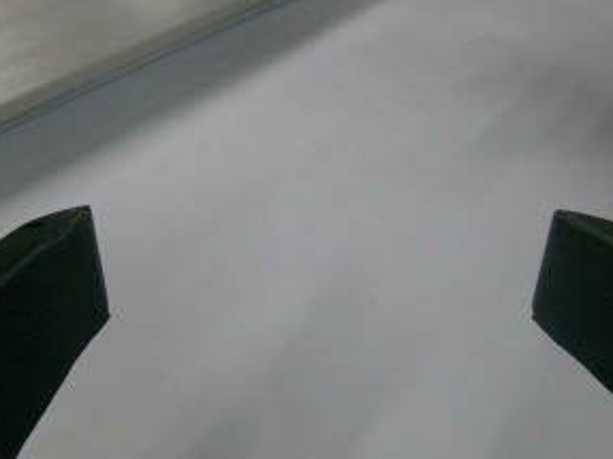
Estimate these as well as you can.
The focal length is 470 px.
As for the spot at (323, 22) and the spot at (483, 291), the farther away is the spot at (323, 22).
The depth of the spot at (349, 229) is 21.3 centimeters.
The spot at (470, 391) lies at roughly 17.1 centimeters from the camera.
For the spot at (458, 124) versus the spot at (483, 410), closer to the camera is the spot at (483, 410).
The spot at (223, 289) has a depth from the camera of 18.7 centimeters.
